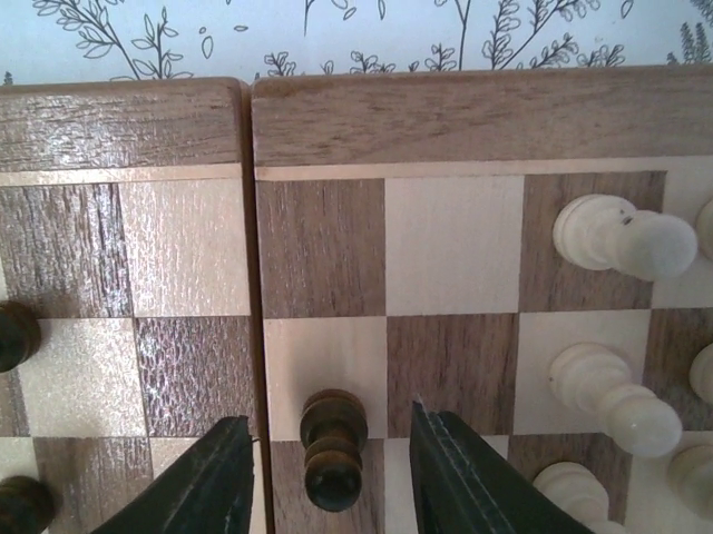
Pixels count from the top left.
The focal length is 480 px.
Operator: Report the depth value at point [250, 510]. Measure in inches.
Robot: 3.5
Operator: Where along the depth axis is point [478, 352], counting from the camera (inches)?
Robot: 4.4
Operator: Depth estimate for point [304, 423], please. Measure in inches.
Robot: 4.1
